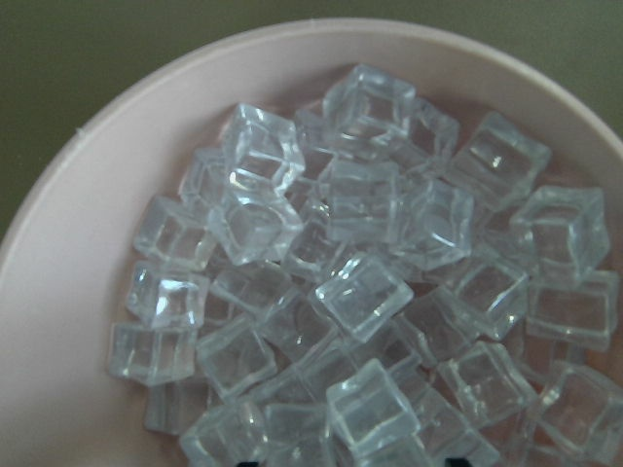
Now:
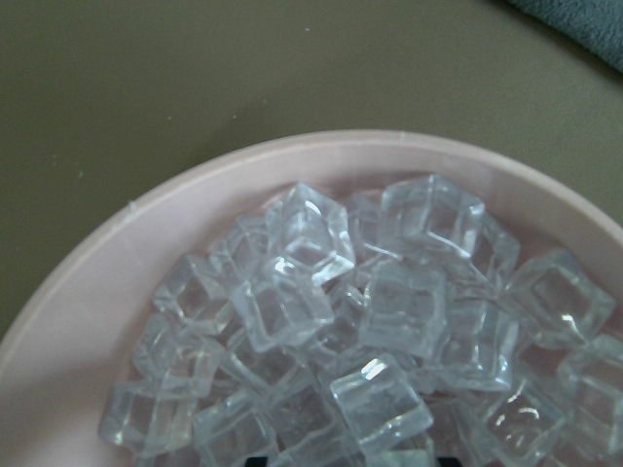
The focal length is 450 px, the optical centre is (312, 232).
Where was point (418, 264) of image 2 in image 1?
[369, 160]
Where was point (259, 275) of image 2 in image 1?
[228, 203]
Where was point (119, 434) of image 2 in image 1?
[125, 370]
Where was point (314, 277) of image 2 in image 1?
[276, 190]
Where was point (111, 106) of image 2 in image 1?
[64, 92]
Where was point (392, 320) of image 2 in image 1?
[357, 217]
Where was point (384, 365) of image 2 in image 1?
[358, 260]
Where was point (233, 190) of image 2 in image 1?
[178, 116]
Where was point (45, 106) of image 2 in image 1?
[3, 105]
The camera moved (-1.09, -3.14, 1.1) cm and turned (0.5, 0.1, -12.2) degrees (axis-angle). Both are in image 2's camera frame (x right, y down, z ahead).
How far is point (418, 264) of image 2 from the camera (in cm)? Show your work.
In image 1: (369, 160)
Lens distortion: small
With the camera's turn undone = (369, 160) rotated by (-0.5, -0.1, 12.2) degrees = (382, 178)
Parallax in y = 178 - 264 = -86 px
Pixels from centre = 178 - 232 = -54 px
Depth = (focal length * move down - pixels from centre * move ahead) / parallax = (450 * (-3.14) - (-54) * 1.1) / (-86) = (-1413 - (-59.4)) / (-86) = -1353.6 / (-86) = 15.7 cm
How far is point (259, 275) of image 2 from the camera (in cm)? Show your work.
In image 1: (228, 203)
Lens distortion: small
With the camera's turn undone = (228, 203) rotated by (-0.5, -0.1, 12.2) degrees = (235, 190)
Parallax in y = 190 - 275 = -85 px
Pixels from centre = 190 - 232 = -42 px
Depth = (focal length * move down - pixels from centre * move ahead) / parallax = (450 * (-3.14) - (-42) * 1.1) / (-85) = (-1413 - (-46.2)) / (-85) = -1366.8 / (-85) = 16.1 cm
